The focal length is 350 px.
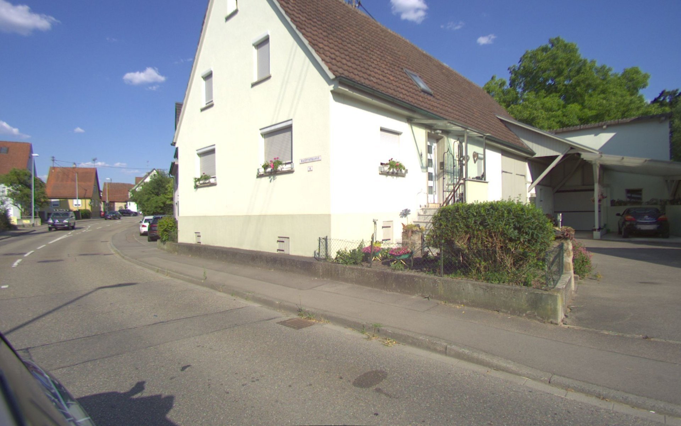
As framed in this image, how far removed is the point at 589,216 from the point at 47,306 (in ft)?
81.0

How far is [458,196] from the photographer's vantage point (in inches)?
455

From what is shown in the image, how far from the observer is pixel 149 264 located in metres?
15.0

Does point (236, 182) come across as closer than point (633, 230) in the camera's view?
Yes

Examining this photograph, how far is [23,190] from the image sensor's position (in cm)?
4392

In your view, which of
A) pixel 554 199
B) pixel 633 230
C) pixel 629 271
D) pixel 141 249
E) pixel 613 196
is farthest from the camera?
pixel 141 249

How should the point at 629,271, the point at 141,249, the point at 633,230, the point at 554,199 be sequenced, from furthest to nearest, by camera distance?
the point at 141,249 > the point at 554,199 > the point at 633,230 > the point at 629,271

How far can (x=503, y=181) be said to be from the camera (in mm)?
18999

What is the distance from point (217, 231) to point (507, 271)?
8.99 m

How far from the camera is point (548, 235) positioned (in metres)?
5.19

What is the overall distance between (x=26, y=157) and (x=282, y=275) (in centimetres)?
6174

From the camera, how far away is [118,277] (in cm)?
1235

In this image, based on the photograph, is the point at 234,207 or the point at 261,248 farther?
the point at 234,207

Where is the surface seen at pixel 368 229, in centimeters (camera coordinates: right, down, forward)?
(84, 42, 886)

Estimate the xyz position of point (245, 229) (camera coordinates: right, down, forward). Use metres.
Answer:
(-2.65, 0.50, 10.47)

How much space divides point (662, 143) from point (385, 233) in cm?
1875

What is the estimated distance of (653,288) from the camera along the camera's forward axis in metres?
7.74

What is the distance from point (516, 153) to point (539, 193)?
4983 mm

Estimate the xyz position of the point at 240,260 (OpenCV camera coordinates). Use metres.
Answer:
(-2.87, 1.44, 10.72)

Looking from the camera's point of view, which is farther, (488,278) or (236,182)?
(236,182)

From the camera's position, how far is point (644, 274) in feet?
30.0

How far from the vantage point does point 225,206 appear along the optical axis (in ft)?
37.4

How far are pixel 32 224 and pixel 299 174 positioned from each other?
181ft
